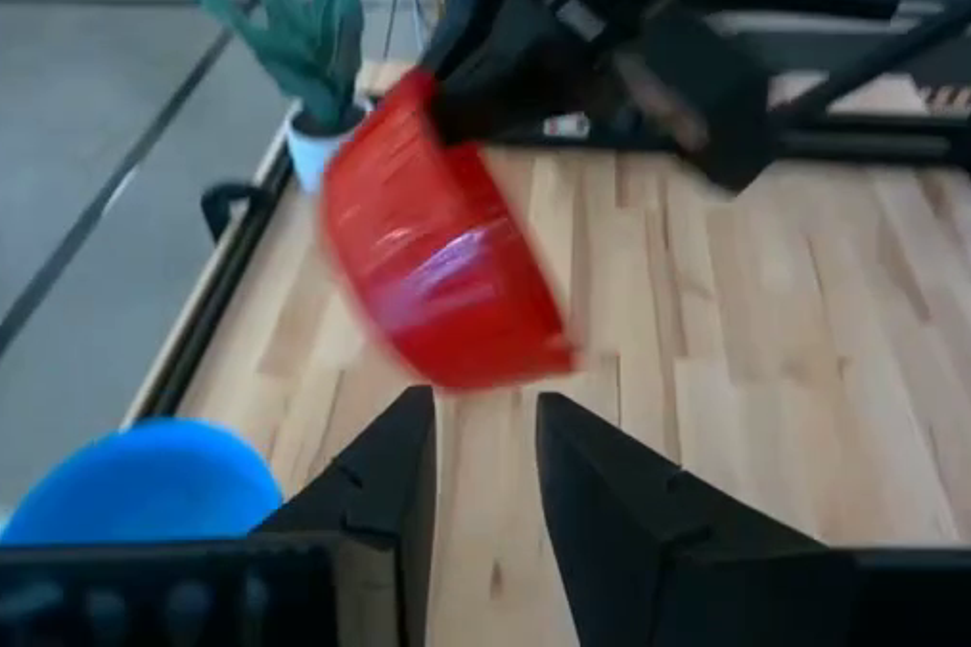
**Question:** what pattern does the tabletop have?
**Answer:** wood grain in planks

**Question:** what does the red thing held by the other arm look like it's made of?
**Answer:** It looks like shiny plastic.

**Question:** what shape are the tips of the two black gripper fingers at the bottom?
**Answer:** They're angular and taper upward to narrow, blunt tips.

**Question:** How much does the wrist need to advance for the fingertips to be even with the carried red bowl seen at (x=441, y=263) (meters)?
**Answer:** 0.067 m

